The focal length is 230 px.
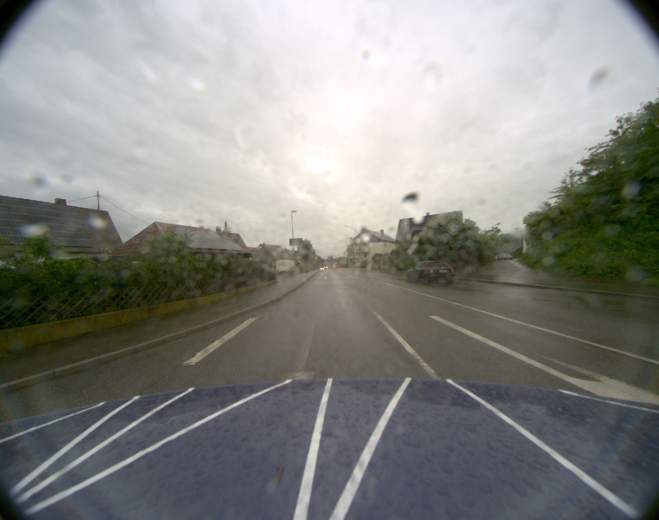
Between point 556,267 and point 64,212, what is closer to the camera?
point 556,267

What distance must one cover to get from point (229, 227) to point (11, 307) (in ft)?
143

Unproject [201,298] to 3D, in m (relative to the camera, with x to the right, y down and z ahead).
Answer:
(-4.90, 1.36, 8.75)

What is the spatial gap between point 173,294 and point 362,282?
40.8 feet

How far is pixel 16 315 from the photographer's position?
464 centimetres

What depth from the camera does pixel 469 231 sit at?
65.1 ft

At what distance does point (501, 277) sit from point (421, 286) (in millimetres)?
6478

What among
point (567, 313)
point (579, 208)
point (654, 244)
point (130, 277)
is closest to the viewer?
point (130, 277)

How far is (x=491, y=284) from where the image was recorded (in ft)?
43.1

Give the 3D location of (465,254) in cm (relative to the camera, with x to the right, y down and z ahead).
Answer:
(1201, -76, 2059)

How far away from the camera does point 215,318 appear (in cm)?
708

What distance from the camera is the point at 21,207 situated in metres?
19.9

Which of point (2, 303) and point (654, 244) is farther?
point (654, 244)

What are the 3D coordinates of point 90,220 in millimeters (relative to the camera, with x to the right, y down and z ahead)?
(-24669, -4371, 23737)

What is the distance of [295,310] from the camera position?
319 inches

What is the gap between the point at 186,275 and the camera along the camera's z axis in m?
8.12

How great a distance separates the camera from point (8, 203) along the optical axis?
19.4 metres

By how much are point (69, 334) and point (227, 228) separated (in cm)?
4250

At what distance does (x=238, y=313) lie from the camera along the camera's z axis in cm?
753

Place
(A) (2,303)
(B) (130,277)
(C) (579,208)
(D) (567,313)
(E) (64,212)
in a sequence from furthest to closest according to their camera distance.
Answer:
(E) (64,212) → (C) (579,208) → (D) (567,313) → (B) (130,277) → (A) (2,303)

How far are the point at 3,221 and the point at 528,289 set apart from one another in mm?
36501

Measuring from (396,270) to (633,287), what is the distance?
2112 cm
